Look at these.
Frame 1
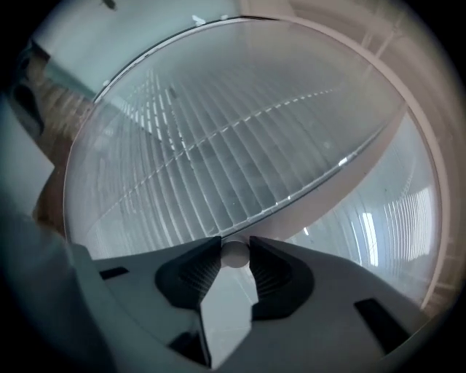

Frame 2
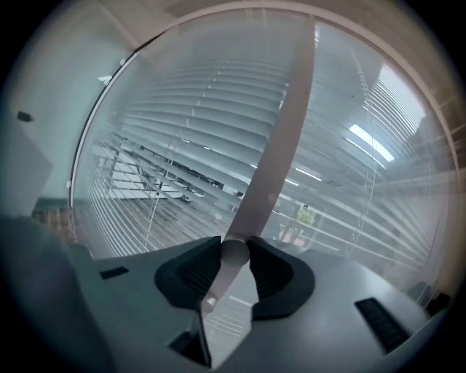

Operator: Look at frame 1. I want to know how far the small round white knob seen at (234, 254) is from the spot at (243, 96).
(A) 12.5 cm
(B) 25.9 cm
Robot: B
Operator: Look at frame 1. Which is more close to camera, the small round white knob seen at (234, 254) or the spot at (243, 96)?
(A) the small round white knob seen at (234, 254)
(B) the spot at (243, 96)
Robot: A
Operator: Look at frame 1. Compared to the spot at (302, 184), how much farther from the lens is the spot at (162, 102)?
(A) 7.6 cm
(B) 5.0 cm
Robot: A
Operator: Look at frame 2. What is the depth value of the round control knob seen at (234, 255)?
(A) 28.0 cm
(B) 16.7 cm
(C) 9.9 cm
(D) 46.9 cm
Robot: C
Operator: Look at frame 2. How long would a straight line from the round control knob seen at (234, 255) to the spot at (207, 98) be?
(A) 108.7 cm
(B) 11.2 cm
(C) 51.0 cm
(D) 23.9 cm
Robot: D
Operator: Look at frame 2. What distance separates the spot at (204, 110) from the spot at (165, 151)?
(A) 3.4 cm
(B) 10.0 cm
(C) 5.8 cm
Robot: B
